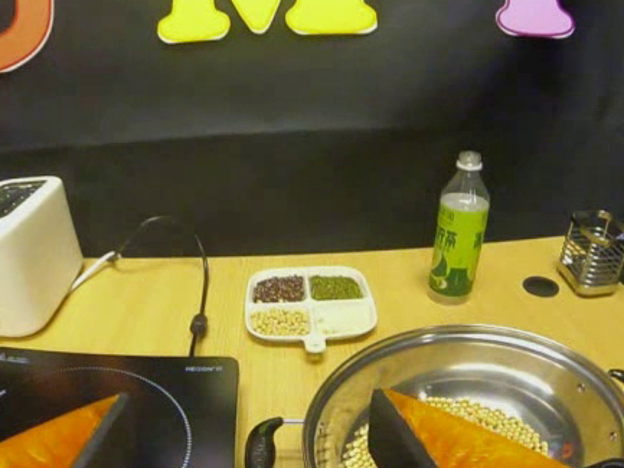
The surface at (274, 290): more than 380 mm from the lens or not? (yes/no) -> yes
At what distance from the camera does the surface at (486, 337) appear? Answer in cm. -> Looks like 38.7 cm.
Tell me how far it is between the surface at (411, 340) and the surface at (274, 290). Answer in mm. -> I'd say 238 mm.
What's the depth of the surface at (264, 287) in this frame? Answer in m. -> The camera is 0.593 m from the surface at (264, 287).
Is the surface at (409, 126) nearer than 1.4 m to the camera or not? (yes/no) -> yes
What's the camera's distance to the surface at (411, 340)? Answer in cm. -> Its depth is about 39.1 cm.
